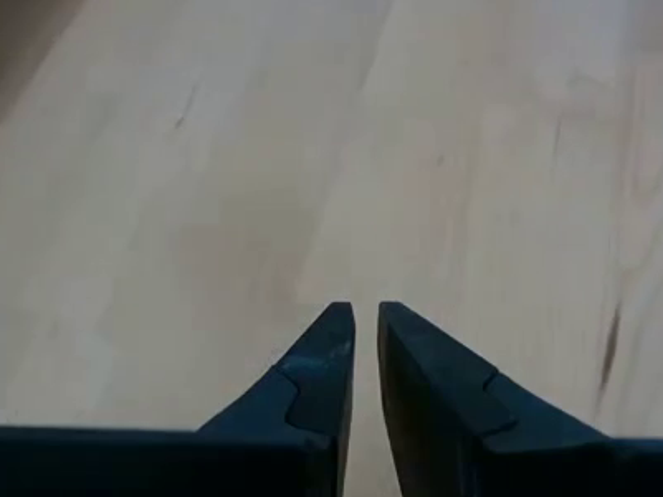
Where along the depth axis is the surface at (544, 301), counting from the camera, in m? Roughly 0.174 metres from the viewpoint.
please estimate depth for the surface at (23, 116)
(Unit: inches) 8.4 inches from the camera.
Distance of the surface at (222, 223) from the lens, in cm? The surface at (222, 223) sits about 19.0 centimetres away.
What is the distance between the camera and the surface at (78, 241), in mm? That's 189 millimetres.
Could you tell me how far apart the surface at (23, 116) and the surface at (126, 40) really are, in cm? 5.5 centimetres or so.
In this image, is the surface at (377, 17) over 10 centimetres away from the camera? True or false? True.
